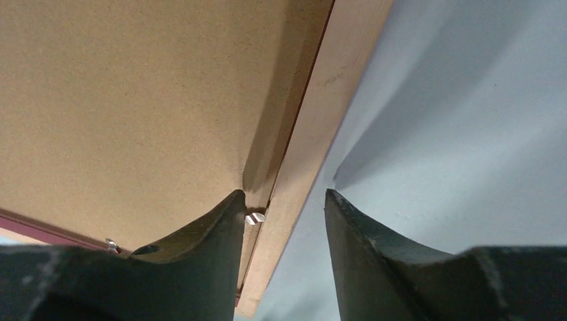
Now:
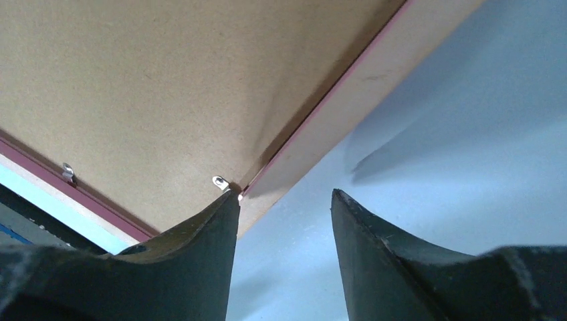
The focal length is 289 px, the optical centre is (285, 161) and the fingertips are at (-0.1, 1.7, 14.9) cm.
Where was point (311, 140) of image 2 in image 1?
[299, 160]
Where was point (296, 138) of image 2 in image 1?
[286, 159]
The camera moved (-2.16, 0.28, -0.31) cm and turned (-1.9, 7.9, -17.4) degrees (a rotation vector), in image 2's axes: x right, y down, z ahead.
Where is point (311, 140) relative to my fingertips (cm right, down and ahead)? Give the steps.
Same point in image 1: (299, 160)
Lens distortion: small
With the camera's turn undone = (299, 160) rotated by (1.9, -7.9, 17.4) degrees = (261, 149)
Parallax in x = 261 − 311 = -50 px
Pixels from centre = 261 − 285 = -24 px
Depth = (focal length × move right − pixels from centre × move ahead) / parallax = (289 × (-2.16) − (-24) × (-0.31)) / (-50) = (-624.24 − 7.44) / (-50) = -631.68 / (-50) = 12.6 cm
Right of the camera = (x − centre x) × depth / focal length = (311 − 285) × 12.6 / 289 = 1.1 cm
Down from the camera = (y − centre y) × depth / focal length = (140 − 161) × 12.6 / 289 = -0.9 cm
From the fingertips = (right, down, depth) − fingertips = (1.1, -0.9, 12.6) − (-0.1, 1.7, 14.9) = (1.2, -2.6, -2.3) cm
Between the fingers? no
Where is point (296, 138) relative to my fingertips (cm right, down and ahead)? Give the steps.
Same point in image 1: (286, 159)
Lens distortion: small
With the camera's turn undone = (286, 159) rotated by (1.9, -7.9, 17.4) degrees = (249, 144)
Parallax in x = 249 − 296 = -47 px
Pixels from centre = 249 − 285 = -36 px
Depth = (focal length × move right − pixels from centre × move ahead) / parallax = (289 × (-2.16) − (-36) × (-0.31)) / (-47) = (-624.24 − 11.16) / (-47) = -635.4 / (-47) = 13.5 cm
Right of the camera = (x − centre x) × depth / focal length = (296 − 285) × 13.5 / 289 = 0.5 cm
Down from the camera = (y − centre y) × depth / focal length = (138 − 161) × 13.5 / 289 = -1.1 cm
From the fingertips = (right, down, depth) − fingertips = (0.5, -1.1, 13.5) − (-0.1, 1.7, 14.9) = (0.6, -2.8, -1.4) cm
Between the fingers? no
